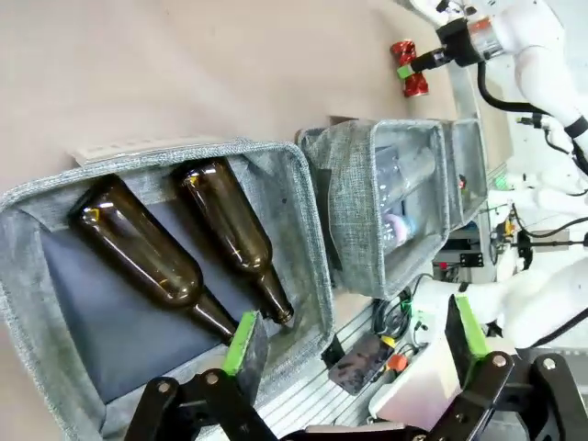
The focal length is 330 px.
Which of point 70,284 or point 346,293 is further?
point 346,293

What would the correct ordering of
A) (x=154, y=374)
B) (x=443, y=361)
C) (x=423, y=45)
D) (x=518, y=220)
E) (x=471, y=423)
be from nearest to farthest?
(x=471, y=423)
(x=154, y=374)
(x=423, y=45)
(x=443, y=361)
(x=518, y=220)

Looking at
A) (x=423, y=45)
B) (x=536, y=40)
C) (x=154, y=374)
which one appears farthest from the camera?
(x=423, y=45)

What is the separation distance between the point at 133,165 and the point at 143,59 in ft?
0.520

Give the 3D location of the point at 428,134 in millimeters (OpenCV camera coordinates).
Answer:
(240, -162, 547)

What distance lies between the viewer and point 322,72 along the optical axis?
1.560 feet

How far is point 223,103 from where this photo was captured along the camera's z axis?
34.6 centimetres

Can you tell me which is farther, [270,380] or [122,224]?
[270,380]

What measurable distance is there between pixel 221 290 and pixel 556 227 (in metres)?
2.807

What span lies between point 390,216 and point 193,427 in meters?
0.450

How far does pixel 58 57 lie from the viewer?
0.214m

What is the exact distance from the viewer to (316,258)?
34.7 centimetres

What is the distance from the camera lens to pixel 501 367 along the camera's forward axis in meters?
0.082

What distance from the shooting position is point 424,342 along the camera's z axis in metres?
0.882

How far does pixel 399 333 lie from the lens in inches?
32.63

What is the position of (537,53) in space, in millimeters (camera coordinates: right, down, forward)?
(381, -269, 371)

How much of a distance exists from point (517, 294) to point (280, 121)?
0.736m

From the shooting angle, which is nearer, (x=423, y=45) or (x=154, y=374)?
(x=154, y=374)

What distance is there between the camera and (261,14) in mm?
389

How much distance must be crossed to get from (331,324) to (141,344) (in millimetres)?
198

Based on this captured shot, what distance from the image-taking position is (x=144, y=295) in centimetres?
27.1

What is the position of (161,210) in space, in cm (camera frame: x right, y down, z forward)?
(-11.9, -1.3, 28.4)

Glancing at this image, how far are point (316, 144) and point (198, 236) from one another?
0.605 ft
